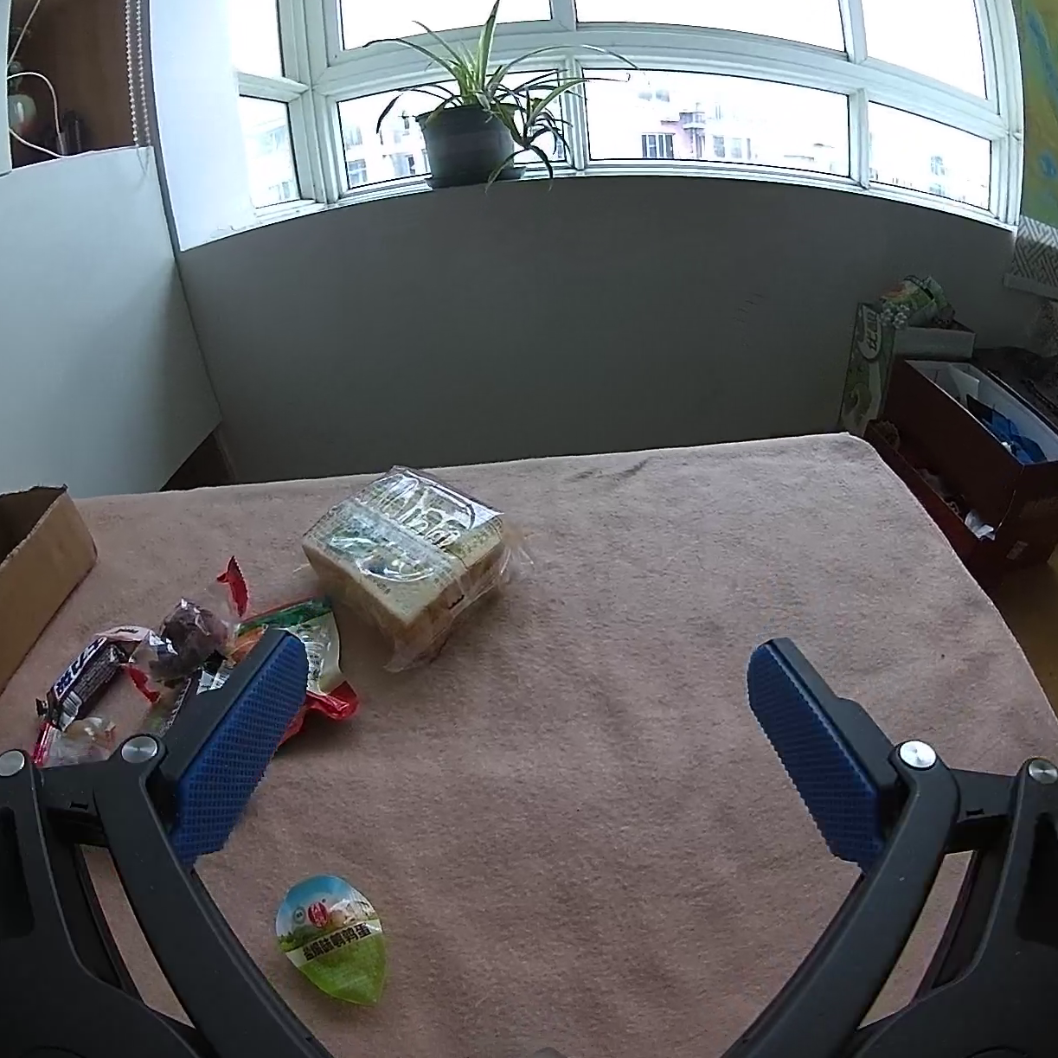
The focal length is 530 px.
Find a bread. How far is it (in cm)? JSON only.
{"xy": [405, 567], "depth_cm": 25.0}
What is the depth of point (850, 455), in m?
0.348
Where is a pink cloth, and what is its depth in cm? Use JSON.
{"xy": [651, 598], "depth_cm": 26.8}
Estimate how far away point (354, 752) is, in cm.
20.5
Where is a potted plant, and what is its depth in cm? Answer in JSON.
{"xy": [470, 131], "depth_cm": 61.4}
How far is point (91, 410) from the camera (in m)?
0.530
